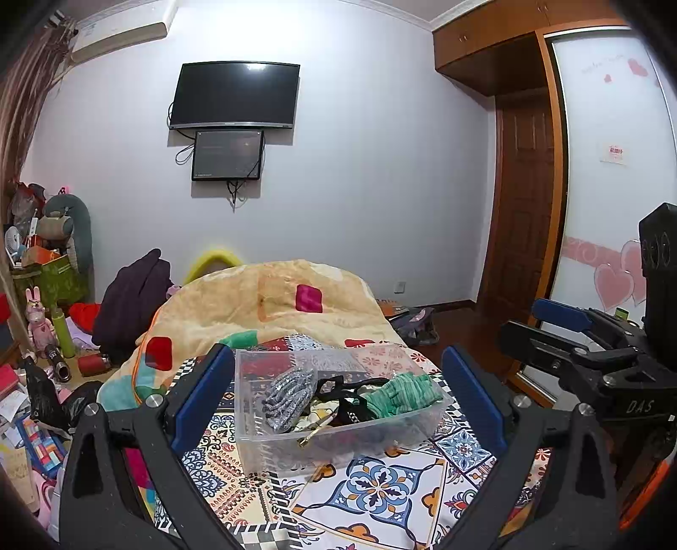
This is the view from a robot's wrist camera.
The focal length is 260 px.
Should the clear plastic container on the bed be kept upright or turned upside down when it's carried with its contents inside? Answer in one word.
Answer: Upright
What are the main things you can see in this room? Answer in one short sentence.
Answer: I can see a bed with a patterned cover and a blanket, a clear bin of mixed items, two wall-mounted screens, an air conditioner, a wooden door and a cluttered pile of belongings.
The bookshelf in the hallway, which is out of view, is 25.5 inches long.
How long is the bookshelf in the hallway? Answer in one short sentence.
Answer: The bookshelf in the hallway is 25.5 inches long.
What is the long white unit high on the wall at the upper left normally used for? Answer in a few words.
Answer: Cooling or heating the room
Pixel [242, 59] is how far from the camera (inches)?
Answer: roughly 43.2 inches
